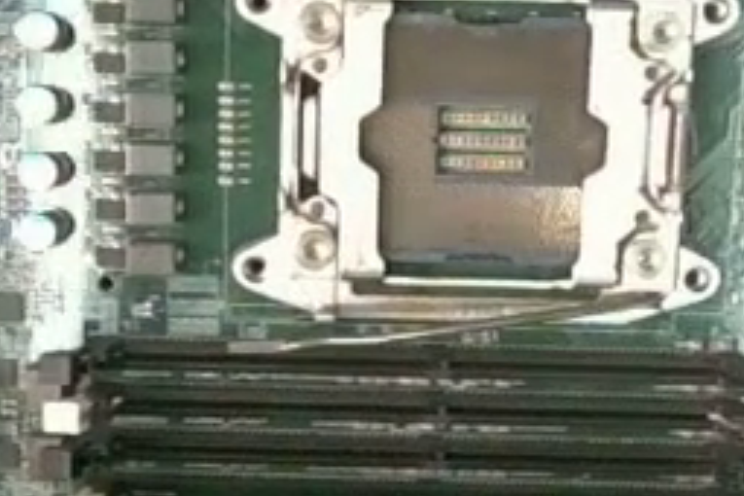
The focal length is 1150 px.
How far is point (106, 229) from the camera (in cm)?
25.0
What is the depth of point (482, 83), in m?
0.24
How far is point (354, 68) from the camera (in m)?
0.24
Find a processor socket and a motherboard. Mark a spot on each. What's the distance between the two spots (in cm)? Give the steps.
Processor socket: pixel (485, 109), depth ≈ 24.3 cm
Motherboard: pixel (383, 147), depth ≈ 24.4 cm
Gap in the image plane ≈ 2.3 cm
Depth gap = 24.4 - 24.3 = 0.1 cm
Distance = √(gap in the image plane² + depth gap²) = √(2.3² + 0.1²) = 2.3 cm
